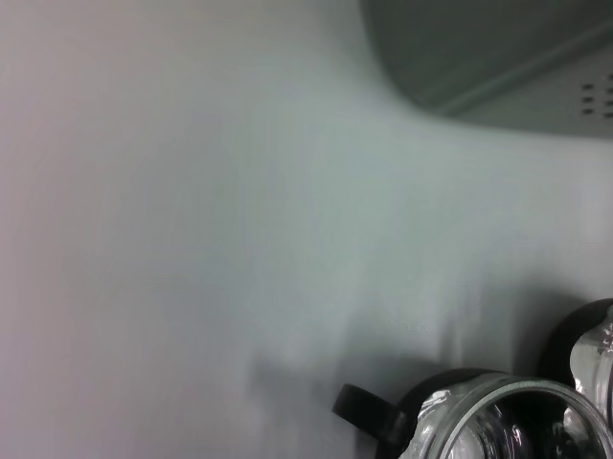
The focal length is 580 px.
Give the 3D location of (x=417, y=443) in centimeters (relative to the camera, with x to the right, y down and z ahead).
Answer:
(3.7, 6.6, 18.4)

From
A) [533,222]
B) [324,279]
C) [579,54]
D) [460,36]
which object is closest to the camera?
[579,54]

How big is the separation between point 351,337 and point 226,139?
8.6 centimetres

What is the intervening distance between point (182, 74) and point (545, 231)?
162 millimetres

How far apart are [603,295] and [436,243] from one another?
86mm

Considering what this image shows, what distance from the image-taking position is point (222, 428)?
198 mm

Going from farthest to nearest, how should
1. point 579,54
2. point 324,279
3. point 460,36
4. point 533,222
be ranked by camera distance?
1. point 533,222
2. point 324,279
3. point 460,36
4. point 579,54

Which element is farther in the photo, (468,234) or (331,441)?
(468,234)

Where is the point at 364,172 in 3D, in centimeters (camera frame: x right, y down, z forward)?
(2.5, -2.4, 22.5)

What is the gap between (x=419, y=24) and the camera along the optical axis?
0.682 feet

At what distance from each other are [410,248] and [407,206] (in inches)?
0.66

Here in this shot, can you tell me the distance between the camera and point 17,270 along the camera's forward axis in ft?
0.601

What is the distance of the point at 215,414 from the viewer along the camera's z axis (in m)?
0.198

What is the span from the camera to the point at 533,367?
0.243 meters

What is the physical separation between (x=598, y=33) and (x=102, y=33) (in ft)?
0.500

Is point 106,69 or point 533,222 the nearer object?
point 106,69

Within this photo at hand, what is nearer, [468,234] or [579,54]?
[579,54]

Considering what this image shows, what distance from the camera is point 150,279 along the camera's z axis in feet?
0.641

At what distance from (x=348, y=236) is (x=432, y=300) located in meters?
0.043

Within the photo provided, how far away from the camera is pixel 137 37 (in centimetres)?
20.2

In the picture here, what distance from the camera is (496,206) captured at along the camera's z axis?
244 millimetres

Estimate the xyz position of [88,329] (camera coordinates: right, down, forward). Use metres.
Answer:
(-0.067, 0.031, 0.188)

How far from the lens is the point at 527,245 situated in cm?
24.7
